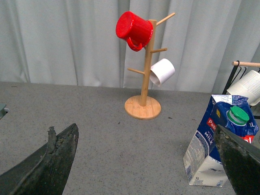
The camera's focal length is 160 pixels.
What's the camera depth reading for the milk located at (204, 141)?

32.8 centimetres.

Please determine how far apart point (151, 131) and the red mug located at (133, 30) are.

28.6 centimetres.

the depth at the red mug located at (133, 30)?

37.3 centimetres.

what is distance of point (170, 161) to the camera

40.5 centimetres.

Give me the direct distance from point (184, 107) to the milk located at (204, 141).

28.3 centimetres.

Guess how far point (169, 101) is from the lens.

62.5 centimetres.

